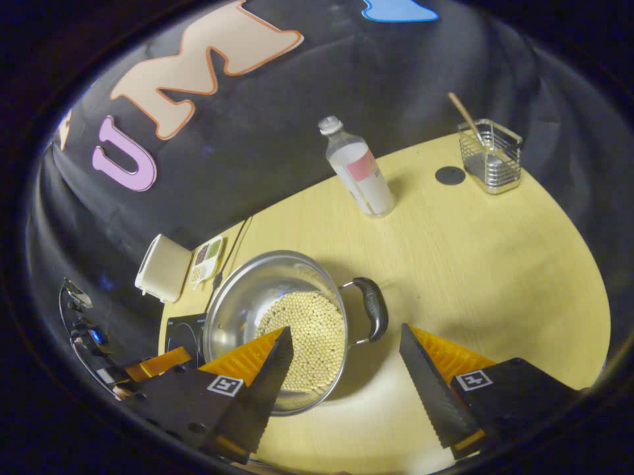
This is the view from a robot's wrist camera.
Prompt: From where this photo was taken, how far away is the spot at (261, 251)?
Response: 18.3 in

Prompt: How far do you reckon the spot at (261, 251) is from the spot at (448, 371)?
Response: 17.3 in

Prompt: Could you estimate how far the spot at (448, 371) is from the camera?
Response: 2.6 in

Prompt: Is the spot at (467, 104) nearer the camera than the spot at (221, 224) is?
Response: Yes

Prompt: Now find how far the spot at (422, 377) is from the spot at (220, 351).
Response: 13.2 in

